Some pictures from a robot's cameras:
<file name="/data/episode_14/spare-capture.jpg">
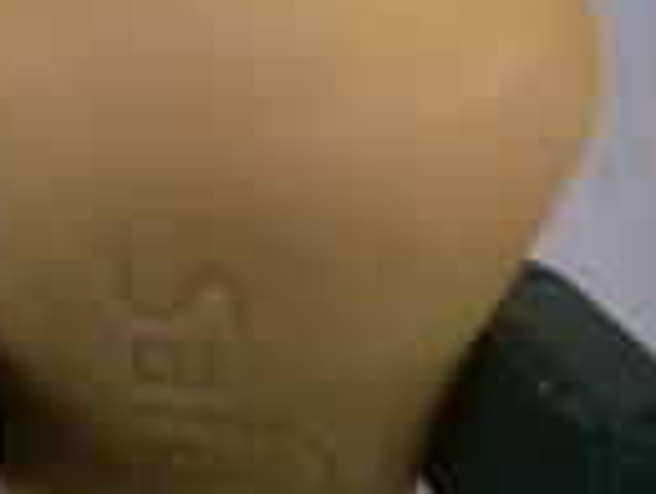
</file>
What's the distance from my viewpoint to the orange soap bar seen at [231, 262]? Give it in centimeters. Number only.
7.2

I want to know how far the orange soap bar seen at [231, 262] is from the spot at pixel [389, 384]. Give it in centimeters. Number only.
1.7

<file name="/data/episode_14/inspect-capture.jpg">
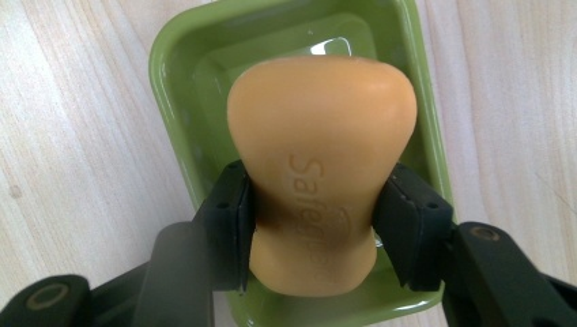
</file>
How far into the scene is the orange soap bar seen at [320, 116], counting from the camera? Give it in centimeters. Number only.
6.7

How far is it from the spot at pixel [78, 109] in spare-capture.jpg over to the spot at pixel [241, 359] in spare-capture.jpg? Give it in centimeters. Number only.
2.1

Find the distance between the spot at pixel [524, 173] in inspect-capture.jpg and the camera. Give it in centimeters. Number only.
14.3

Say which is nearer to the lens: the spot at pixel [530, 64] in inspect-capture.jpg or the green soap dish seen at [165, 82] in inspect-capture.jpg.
green soap dish seen at [165, 82] in inspect-capture.jpg

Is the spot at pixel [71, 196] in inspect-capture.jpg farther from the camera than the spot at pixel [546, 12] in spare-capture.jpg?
Yes.

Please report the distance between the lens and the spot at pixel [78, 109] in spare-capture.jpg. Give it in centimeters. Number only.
6.7

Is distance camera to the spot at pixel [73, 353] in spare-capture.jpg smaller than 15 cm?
Yes.

